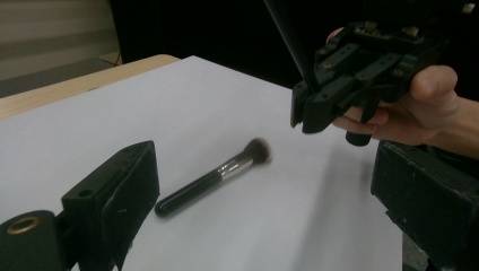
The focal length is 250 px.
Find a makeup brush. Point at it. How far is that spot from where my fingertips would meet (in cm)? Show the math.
Where the fingertips would meet: at (260, 151), depth ≈ 11.4 cm
Makeup brush: at (216, 176), depth ≈ 27.7 cm
Forward = object depth − fingertip depth = 27.7 − 11.4 = 16.3 cm
Right of the fingertips ≈ -3.7 cm
Down from the fingertips ≈ 3.9 cm
Distance = √(forward² + right² + down²) = √(16.3² + (-3.7)² + 3.9²) = 17.2 cm
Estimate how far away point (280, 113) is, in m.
0.444
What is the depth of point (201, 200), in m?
0.265
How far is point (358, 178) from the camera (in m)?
0.329
